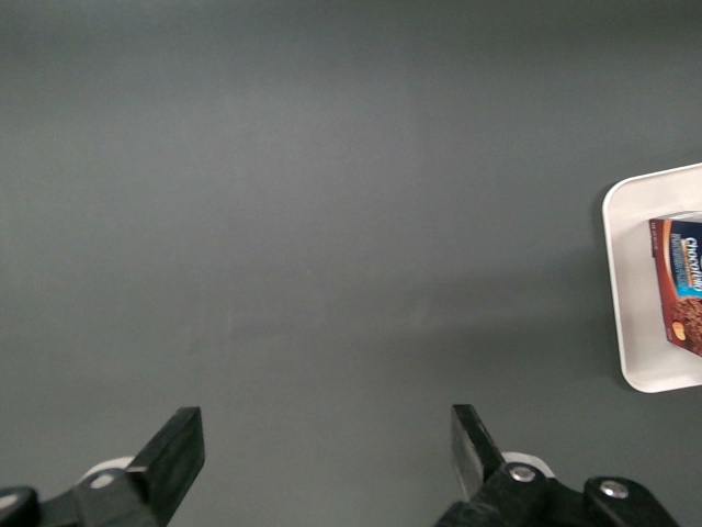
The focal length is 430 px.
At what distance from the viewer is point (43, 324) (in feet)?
1.73

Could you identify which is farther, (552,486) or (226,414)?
(226,414)

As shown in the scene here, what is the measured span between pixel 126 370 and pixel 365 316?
0.31 metres

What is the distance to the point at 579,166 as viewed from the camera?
465mm

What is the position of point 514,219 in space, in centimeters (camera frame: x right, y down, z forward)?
(18.1, -5.6, 47.7)

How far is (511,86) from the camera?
17.92 inches

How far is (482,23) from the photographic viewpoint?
447 millimetres

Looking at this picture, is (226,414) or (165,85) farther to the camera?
(226,414)

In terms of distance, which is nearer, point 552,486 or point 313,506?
point 552,486

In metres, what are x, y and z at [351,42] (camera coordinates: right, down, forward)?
(-0.003, -0.245, 0.456)

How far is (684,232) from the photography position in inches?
16.44

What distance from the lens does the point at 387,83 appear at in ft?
1.51

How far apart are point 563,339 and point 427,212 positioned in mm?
220

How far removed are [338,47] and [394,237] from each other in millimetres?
215

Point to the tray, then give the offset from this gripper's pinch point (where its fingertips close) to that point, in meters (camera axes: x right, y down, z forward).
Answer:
(636, 275), offset (0.333, -0.046, 0.317)

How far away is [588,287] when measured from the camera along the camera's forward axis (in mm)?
485

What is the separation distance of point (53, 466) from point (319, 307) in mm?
415

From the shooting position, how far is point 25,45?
1.555 feet
